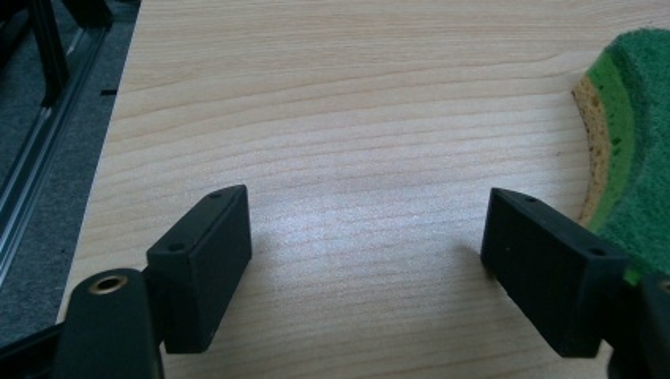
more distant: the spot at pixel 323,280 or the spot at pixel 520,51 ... The spot at pixel 520,51
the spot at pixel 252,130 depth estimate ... 13.1 cm
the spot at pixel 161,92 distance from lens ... 14.0 cm
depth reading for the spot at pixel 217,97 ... 13.9 cm
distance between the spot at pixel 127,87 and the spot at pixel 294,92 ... 7.0 cm
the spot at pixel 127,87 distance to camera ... 14.1 cm
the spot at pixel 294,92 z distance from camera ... 14.0 cm
